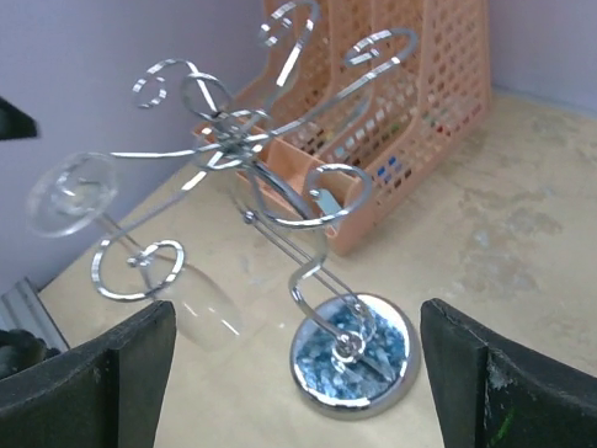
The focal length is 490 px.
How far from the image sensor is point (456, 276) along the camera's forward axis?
56.1 centimetres

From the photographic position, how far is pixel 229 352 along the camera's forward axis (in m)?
0.60

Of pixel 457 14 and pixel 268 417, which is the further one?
pixel 457 14

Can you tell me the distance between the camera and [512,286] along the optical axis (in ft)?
1.74

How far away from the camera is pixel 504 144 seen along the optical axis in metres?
0.67

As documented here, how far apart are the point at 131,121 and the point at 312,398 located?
586 mm

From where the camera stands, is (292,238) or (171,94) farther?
(171,94)

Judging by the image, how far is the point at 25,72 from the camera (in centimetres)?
72.2

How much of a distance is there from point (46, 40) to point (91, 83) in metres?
0.09

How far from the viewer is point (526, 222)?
576 mm

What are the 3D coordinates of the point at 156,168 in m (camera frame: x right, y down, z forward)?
(-0.259, -0.101, 0.896)

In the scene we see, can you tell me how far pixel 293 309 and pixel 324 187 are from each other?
16.9 centimetres

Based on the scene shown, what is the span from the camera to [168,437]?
0.55 meters

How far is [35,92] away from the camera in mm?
740

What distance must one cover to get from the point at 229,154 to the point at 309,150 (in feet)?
1.46

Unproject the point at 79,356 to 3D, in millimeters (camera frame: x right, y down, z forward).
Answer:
(-45, 27, 97)

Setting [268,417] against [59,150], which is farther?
[59,150]

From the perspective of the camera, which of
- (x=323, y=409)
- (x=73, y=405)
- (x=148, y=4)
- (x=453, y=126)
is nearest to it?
(x=73, y=405)

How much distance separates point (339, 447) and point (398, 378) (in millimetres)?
93

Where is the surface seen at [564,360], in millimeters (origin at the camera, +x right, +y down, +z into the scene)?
(261, 133, 461)

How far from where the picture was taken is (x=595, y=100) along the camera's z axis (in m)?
0.66

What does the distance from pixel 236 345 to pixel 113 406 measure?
0.52m

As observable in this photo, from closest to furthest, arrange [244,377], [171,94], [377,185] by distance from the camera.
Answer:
[244,377] < [377,185] < [171,94]
